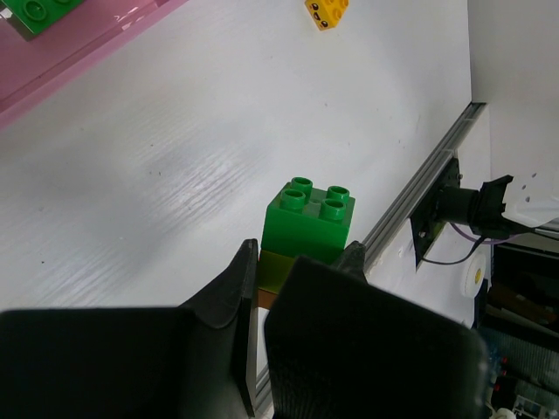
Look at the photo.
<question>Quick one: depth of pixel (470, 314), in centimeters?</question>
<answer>Close to 95.0 centimeters.</answer>
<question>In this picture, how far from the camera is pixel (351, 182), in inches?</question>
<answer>Its depth is about 16.6 inches.</answer>
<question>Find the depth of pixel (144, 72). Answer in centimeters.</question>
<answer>Estimated at 22.5 centimeters.</answer>
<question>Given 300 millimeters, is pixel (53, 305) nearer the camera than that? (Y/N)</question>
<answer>Y</answer>
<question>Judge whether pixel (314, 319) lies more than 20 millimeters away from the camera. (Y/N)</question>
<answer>Y</answer>
